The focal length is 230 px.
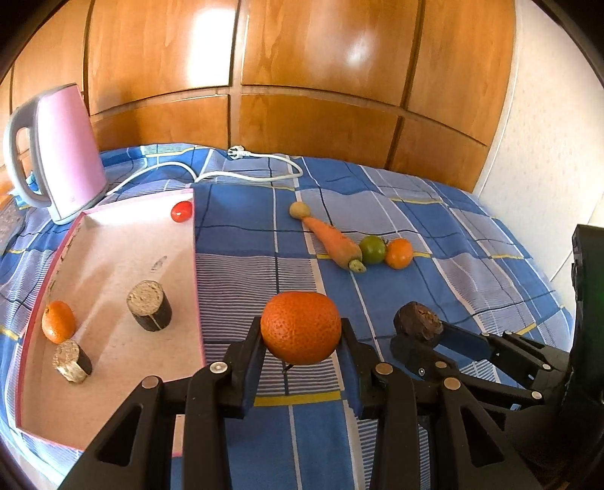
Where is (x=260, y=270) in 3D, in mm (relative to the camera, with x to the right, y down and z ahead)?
(-39, 8, 229)

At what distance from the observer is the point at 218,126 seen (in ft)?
1.337

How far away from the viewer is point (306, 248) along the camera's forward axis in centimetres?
26.5

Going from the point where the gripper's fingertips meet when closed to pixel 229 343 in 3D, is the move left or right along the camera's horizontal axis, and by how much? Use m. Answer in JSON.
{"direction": "left", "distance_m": 0.054}

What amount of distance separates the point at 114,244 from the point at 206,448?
11.01 inches

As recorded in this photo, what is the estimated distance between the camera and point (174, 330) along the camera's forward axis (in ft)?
0.532

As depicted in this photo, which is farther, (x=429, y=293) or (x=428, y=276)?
(x=428, y=276)

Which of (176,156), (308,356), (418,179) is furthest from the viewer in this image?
(418,179)

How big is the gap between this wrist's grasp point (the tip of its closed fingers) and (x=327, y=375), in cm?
5.9

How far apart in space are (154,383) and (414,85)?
2.101ft

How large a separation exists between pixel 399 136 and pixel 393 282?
1.410 feet

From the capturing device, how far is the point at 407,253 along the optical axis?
0.812ft

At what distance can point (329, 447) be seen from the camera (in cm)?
11.6

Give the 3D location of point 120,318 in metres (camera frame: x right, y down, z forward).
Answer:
(-0.159, 0.050, 0.156)

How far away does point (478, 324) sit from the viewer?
0.638ft

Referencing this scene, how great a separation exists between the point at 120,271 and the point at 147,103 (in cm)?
39.9

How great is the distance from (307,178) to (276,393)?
0.345 m

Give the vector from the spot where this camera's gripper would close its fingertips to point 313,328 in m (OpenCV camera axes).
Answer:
(0.006, -0.006, -0.033)

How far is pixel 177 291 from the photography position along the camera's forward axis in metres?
0.190

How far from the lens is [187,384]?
72 mm

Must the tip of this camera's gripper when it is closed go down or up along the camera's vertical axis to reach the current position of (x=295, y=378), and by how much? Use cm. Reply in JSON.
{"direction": "down", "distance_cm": 4.8}

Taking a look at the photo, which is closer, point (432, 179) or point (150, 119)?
point (150, 119)

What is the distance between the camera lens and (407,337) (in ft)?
0.452

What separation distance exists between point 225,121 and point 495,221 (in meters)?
0.696

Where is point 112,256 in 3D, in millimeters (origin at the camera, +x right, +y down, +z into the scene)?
(-217, -7, 204)

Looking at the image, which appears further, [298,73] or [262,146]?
[262,146]

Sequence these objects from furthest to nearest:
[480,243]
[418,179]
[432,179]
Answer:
[432,179] > [418,179] > [480,243]
